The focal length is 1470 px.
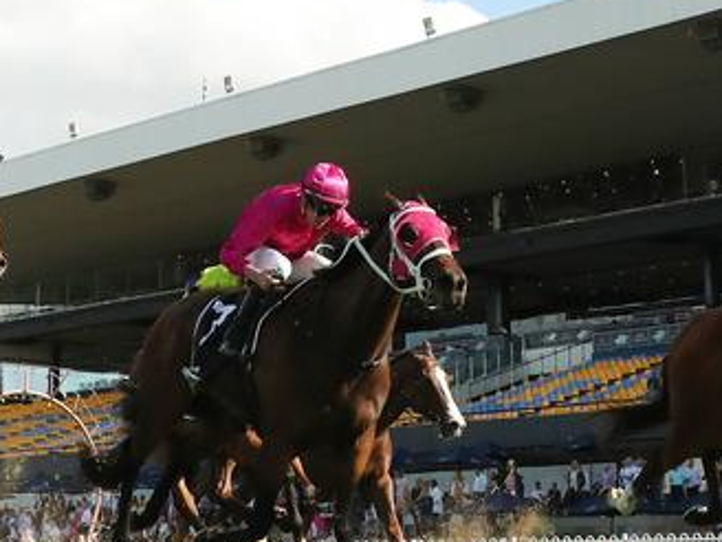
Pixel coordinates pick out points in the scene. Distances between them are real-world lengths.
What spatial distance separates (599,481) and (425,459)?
3.27 m

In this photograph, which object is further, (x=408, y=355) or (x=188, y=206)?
(x=188, y=206)

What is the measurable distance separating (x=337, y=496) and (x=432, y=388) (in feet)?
18.8

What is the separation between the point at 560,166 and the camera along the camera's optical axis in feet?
113

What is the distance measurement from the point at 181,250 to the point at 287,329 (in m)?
36.1

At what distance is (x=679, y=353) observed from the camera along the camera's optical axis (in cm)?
1068

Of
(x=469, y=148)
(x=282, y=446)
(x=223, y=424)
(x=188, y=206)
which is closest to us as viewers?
(x=282, y=446)

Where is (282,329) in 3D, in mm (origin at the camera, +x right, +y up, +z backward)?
(-490, -367, -9337)

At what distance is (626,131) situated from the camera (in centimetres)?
3179

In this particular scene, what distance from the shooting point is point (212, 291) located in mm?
10909

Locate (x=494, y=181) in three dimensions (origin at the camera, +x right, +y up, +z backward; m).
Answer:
(3.27, 2.19, -35.94)

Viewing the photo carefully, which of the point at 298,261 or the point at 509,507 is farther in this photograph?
the point at 509,507

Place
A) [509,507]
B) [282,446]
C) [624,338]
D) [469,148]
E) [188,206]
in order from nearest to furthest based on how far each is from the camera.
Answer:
[282,446] < [509,507] < [624,338] < [469,148] < [188,206]

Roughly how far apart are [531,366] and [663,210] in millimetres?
4669

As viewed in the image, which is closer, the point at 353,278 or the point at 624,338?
the point at 353,278

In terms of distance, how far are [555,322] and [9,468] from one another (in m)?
14.6

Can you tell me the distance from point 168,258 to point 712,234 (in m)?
18.6

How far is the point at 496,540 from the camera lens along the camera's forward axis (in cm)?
1589

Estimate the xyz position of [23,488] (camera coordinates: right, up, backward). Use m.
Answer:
(-7.34, -4.72, -32.77)

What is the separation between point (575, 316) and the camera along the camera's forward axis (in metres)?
38.0

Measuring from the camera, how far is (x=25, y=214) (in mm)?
41893

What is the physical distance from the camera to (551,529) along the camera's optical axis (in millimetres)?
23635

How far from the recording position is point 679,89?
29513 millimetres
